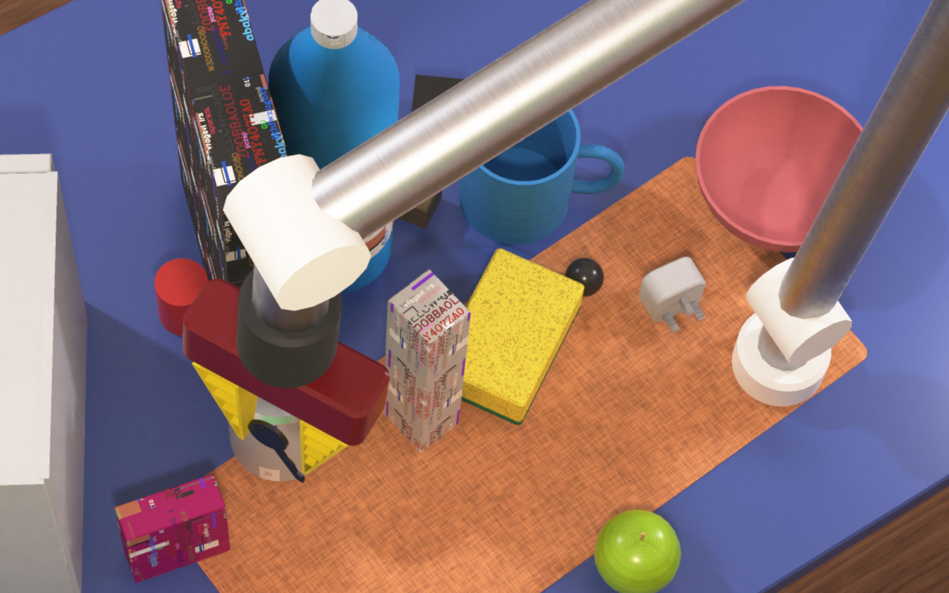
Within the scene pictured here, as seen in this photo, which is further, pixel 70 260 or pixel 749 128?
pixel 749 128

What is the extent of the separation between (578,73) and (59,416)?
543mm

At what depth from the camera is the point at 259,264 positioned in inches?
47.58

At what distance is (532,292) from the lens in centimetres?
180.4

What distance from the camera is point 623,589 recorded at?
1712mm

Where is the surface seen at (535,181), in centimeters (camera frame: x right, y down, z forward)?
(4.4, -8.3, 178.3)

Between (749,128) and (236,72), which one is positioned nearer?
(236,72)

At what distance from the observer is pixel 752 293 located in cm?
174.0

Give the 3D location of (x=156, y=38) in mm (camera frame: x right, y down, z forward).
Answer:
(-249, -202, 1929)

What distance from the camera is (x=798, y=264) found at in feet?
5.518

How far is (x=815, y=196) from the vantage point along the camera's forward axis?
188.9 centimetres

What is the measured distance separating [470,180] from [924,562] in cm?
111.6

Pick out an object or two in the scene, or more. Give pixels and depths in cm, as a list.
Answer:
- ball (586, 275): 182.2 cm
- box (173, 528): 166.5 cm

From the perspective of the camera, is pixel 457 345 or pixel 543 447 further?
pixel 543 447

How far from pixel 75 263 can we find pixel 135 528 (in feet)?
0.663

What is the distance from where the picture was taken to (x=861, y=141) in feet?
5.108

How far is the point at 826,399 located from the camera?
1820 mm

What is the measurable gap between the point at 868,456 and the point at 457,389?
31.2 cm
